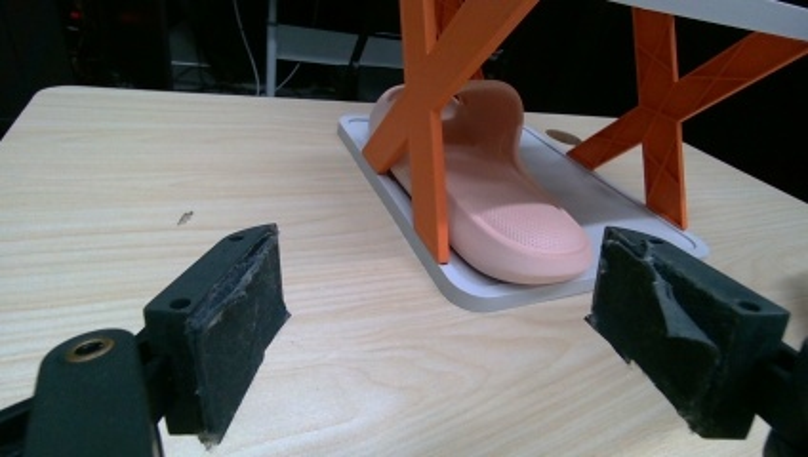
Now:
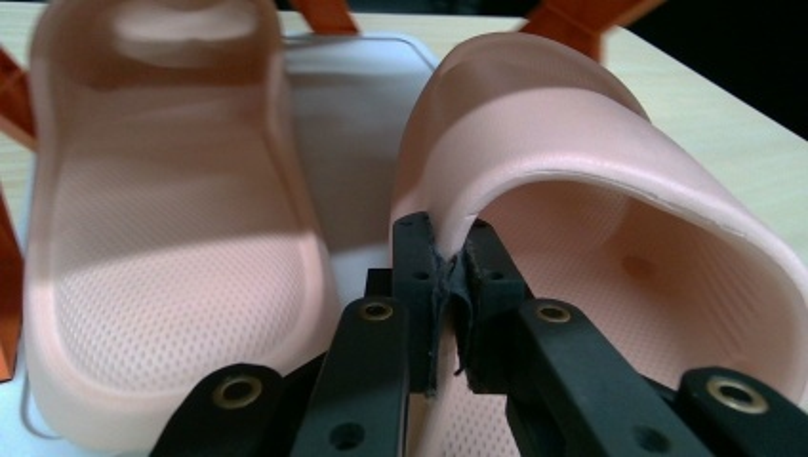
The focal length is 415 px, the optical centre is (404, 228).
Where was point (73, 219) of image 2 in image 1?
[468, 192]
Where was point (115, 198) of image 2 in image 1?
[478, 185]
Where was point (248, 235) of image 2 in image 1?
[546, 202]
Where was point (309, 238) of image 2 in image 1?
[568, 207]
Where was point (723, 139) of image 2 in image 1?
[740, 187]
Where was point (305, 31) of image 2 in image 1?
hidden
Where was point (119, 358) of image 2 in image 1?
[532, 240]
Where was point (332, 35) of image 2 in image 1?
hidden
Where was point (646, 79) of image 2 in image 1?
hidden
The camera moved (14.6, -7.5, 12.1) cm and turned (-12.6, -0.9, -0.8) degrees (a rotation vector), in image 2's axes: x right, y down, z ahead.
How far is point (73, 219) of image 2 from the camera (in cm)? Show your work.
Match in image 1: (468, 192)
Lens distortion: small
With the camera's turn undone = (468, 192) rotated by (12.6, 0.9, 0.8) degrees = (479, 97)
Parallax in x = 479 - 73 = 406 px
Pixels from centre = 479 - 404 = 75 px
Depth = (focal length * move right - pixels from centre * move ahead) / parallax = (415 * 14.6 - 75 * 12.1) / 406 = (6059 - 907.5) / 406 = 5151.5 / 406 = 12.7 cm
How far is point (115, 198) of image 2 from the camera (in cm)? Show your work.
Match in image 1: (478, 185)
Lens distortion: small
With the camera's turn undone = (478, 185) rotated by (12.6, 0.9, 0.8) degrees = (490, 90)
Parallax in x = 490 - 115 = 375 px
Pixels from centre = 490 - 404 = 86 px
Depth = (focal length * move right - pixels from centre * move ahead) / parallax = (415 * 14.6 - 86 * 12.1) / 375 = (6059 - 1040.6) / 375 = 5018.4 / 375 = 13.4 cm
